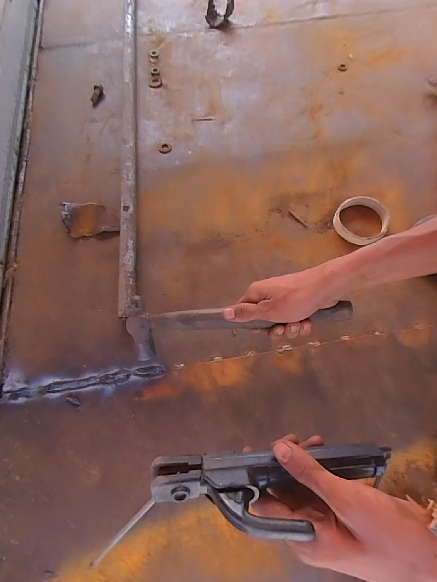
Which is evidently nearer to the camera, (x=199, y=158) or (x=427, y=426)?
(x=427, y=426)

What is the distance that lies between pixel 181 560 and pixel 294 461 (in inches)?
9.52

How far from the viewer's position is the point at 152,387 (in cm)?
41.3

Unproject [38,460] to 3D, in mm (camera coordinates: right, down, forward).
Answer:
(-233, 221, 380)

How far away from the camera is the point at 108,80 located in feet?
2.102

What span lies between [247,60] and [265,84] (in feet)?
0.290

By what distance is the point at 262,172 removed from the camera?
0.558 meters

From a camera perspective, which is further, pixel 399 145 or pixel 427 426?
pixel 399 145

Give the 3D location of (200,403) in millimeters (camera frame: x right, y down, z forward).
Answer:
(-24, 156, 404)

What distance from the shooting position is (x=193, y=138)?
0.581 meters

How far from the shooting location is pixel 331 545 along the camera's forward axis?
20.0cm

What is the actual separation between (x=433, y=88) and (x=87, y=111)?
2.388ft

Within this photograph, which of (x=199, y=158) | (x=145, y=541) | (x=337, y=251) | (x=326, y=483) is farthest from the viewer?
(x=199, y=158)

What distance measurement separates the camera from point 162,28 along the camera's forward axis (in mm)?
706

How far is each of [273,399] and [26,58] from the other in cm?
90.0

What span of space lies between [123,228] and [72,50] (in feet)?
1.810

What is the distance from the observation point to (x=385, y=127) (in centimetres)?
59.4

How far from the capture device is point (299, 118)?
60.6 cm

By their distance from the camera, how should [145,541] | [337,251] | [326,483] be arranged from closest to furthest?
[326,483]
[145,541]
[337,251]

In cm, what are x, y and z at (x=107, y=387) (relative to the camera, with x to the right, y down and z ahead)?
(-15.7, 13.7, 41.4)

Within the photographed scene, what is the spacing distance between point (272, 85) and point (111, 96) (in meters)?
0.349

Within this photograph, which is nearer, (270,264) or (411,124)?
(270,264)

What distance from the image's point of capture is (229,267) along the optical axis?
49.2 cm
